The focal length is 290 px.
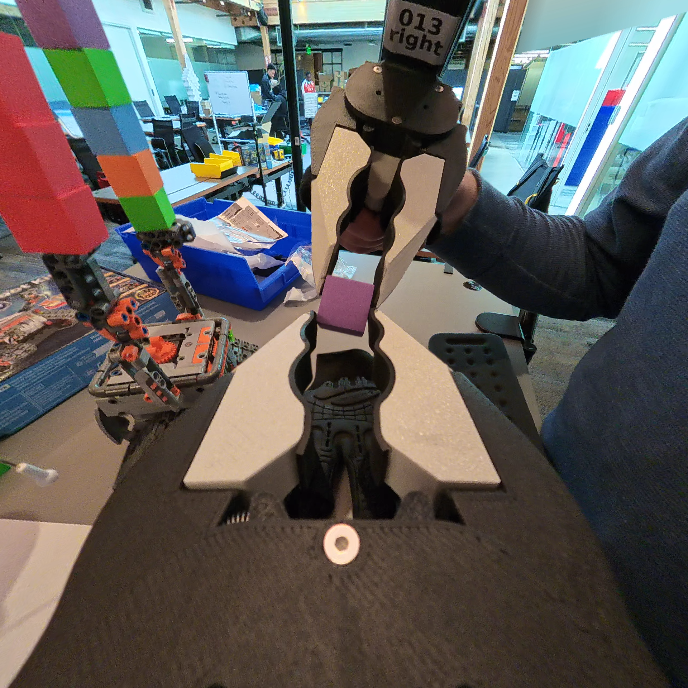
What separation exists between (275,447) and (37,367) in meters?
0.412

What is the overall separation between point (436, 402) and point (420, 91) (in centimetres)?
19.9

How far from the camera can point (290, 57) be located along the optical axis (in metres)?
1.139

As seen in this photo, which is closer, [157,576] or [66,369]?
[157,576]

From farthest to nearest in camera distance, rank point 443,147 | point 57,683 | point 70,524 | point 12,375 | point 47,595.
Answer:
point 12,375, point 70,524, point 47,595, point 443,147, point 57,683

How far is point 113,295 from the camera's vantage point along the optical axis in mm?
169

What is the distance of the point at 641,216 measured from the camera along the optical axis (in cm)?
27.5

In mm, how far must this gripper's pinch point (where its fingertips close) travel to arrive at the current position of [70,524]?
309

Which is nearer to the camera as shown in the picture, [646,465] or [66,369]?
[646,465]

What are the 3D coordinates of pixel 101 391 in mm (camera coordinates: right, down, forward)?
(-184, 36, 219)

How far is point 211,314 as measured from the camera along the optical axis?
1.602 ft

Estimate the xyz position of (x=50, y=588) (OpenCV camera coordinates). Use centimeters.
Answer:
(-22.2, 18.5, 21.8)

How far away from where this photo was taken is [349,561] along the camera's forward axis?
0.049 metres

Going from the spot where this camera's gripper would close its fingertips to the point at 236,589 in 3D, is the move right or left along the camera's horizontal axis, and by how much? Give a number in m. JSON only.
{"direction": "left", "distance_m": 0.017}

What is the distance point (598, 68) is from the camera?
137.98 inches

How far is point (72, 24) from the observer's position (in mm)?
152

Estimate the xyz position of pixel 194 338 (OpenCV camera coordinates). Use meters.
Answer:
(-0.137, -0.005, 0.265)

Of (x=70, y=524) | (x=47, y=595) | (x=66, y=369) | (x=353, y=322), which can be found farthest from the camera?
(x=66, y=369)

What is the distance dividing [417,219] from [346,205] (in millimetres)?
39

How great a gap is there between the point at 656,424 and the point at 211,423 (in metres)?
0.251

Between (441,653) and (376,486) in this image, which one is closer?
(441,653)

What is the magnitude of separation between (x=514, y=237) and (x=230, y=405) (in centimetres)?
33.0

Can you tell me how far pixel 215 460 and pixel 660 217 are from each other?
0.393 metres

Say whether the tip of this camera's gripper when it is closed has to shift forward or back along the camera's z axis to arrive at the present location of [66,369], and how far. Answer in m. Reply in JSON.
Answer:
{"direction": "forward", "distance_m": 0.193}

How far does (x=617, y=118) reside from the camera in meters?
2.919

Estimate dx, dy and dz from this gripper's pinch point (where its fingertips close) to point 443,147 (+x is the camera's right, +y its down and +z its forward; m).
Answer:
(0.060, -0.103, 0.022)

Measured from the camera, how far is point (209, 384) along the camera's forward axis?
0.770 feet
